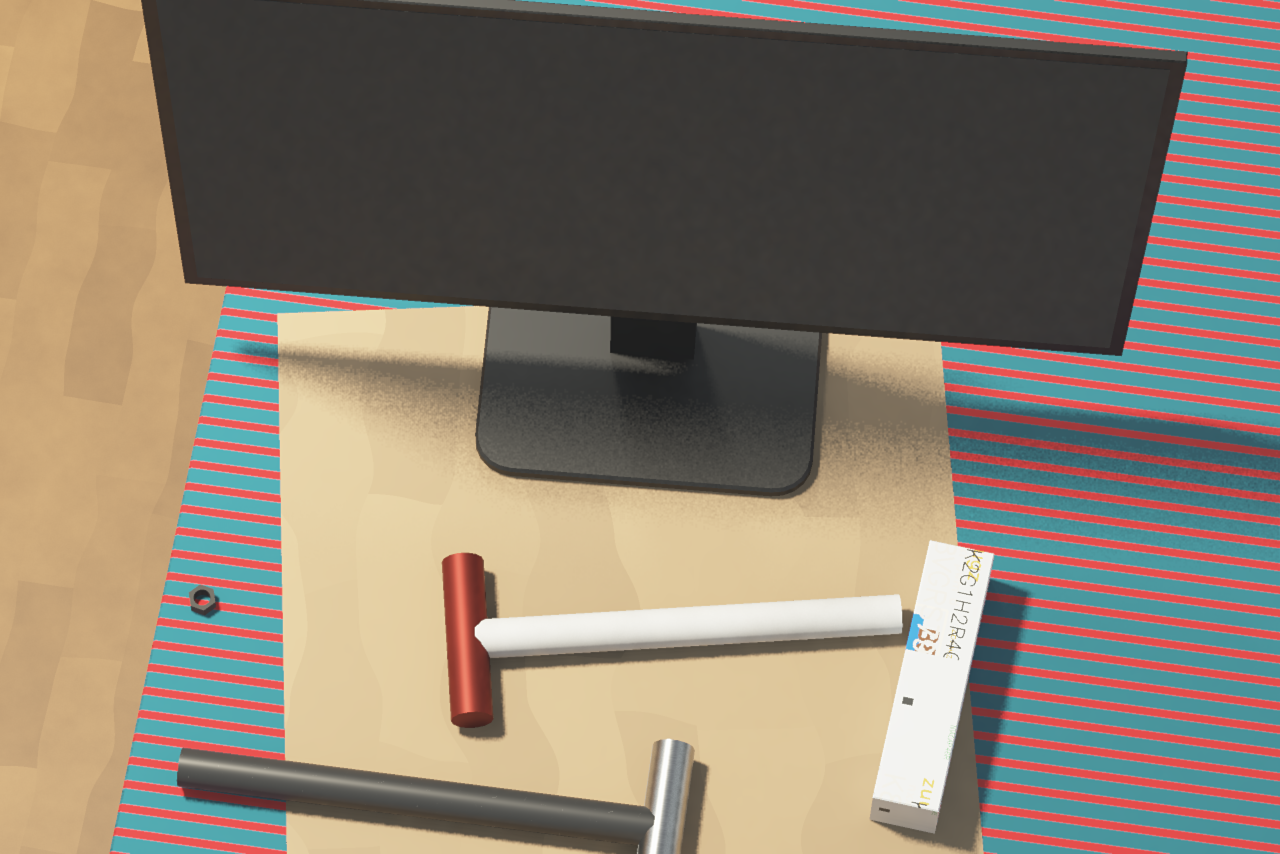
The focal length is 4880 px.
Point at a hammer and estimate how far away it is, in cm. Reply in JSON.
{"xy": [624, 630], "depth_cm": 309.3}
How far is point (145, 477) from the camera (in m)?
4.197
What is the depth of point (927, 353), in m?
3.209
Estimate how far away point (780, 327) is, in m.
3.121
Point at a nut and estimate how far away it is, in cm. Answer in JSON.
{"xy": [199, 592], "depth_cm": 312.3}
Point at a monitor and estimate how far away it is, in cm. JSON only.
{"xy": [663, 202], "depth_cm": 298.3}
